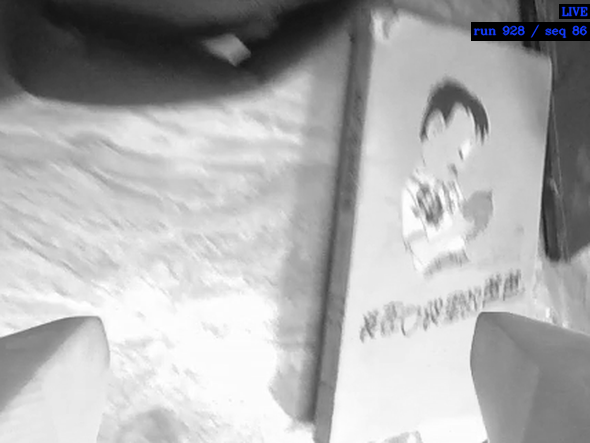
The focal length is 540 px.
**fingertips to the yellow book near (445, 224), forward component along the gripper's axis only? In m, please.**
0.17

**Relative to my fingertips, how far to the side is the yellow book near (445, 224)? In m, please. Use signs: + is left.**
-0.09

